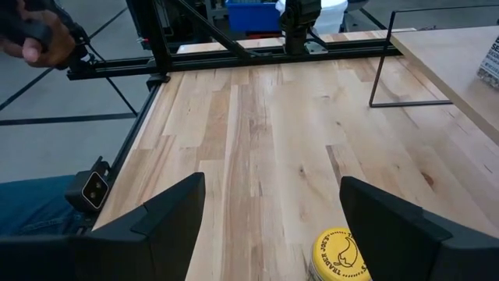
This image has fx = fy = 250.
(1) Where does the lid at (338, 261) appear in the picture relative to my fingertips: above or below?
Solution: In the picture, the lid at (338, 261) is below the fingertips.
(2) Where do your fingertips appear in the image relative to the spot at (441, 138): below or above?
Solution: In the image, the fingertips are below the spot at (441, 138).
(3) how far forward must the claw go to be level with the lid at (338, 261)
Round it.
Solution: Roughly 6 centimetres.
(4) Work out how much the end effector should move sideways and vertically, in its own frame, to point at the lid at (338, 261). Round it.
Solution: It's 6 centimetres to the right and 10 centimetres down.
